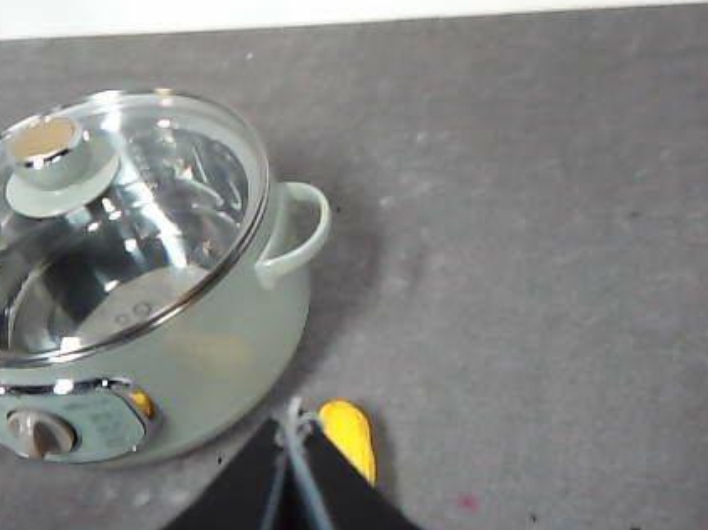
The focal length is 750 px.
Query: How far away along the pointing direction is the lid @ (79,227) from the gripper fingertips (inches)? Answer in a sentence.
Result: The lid @ (79,227) is 16.2 inches ahead.
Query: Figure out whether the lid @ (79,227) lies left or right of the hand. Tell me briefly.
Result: From what I can see, left.
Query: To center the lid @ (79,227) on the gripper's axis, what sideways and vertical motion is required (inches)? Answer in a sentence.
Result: The gripper should go 6.1 inches left and 3.4 inches down.
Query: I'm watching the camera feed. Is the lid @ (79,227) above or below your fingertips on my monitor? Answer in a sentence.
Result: The lid @ (79,227) appears above the fingertips in the picture.
